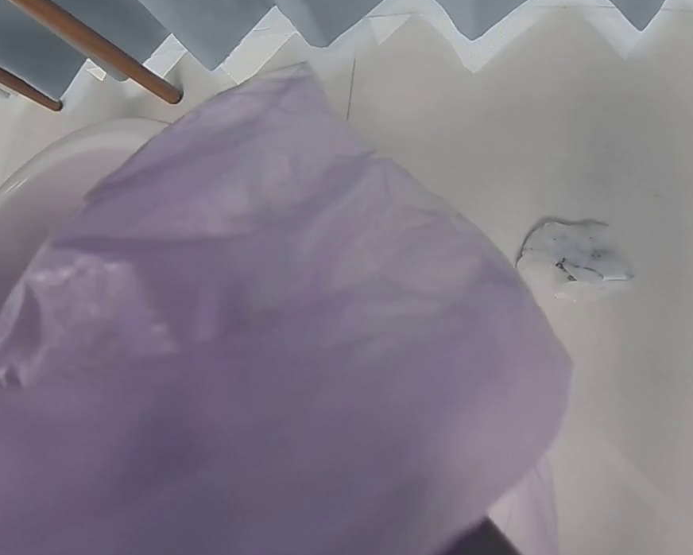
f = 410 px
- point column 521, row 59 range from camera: 0.443 metres
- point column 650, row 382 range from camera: 0.378 metres
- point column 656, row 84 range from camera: 0.390 metres
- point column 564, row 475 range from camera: 0.396 metres
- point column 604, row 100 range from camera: 0.410 metres
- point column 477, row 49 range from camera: 0.461 metres
